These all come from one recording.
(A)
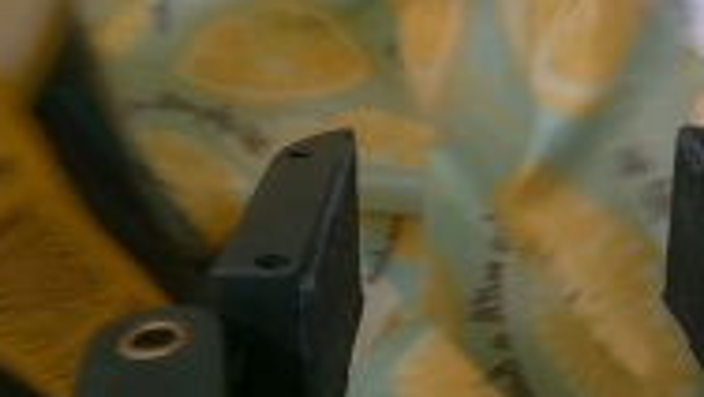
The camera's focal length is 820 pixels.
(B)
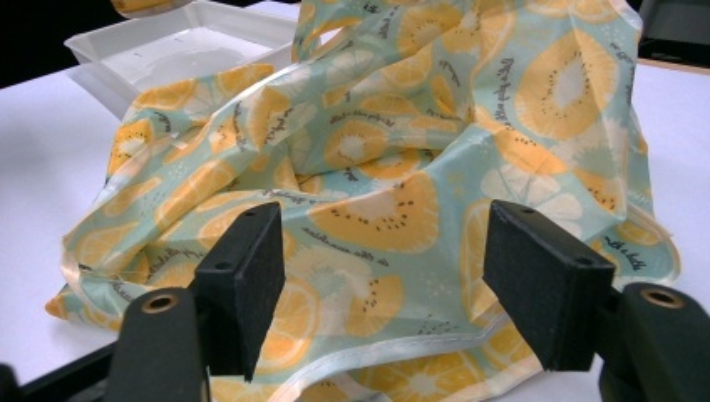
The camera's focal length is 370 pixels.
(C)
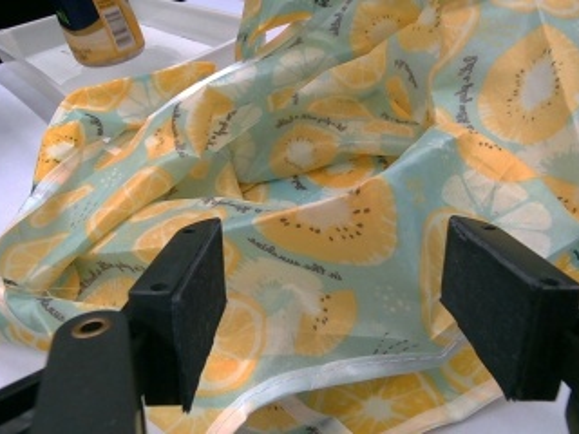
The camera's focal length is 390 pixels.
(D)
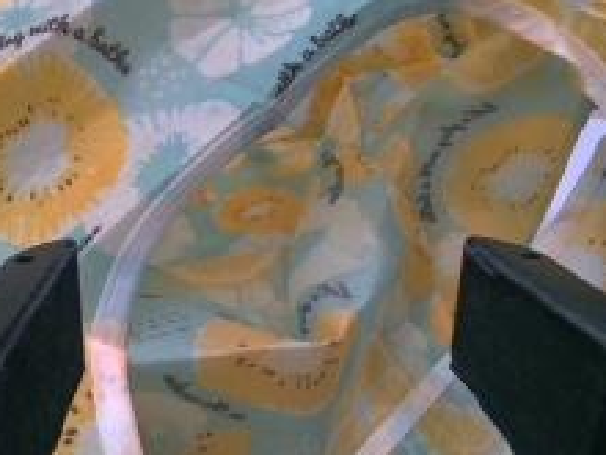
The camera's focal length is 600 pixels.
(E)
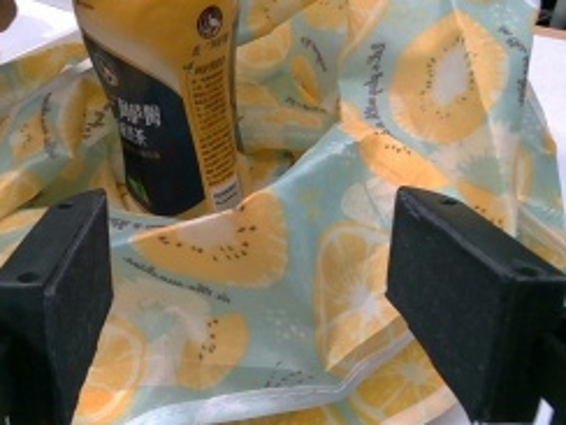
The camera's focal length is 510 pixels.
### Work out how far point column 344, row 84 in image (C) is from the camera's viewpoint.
0.251 meters

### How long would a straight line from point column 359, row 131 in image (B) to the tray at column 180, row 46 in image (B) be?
0.421 meters

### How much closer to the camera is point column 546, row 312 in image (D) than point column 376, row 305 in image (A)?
0.116 meters

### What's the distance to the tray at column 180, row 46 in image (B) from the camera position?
0.538 meters

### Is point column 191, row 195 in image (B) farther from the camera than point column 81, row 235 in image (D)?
Yes

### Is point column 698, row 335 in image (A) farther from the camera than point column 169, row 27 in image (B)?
No

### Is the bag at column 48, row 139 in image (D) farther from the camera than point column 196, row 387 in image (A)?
Yes

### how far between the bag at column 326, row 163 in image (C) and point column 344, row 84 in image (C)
0.053 meters

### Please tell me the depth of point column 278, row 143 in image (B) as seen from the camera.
0.237 meters

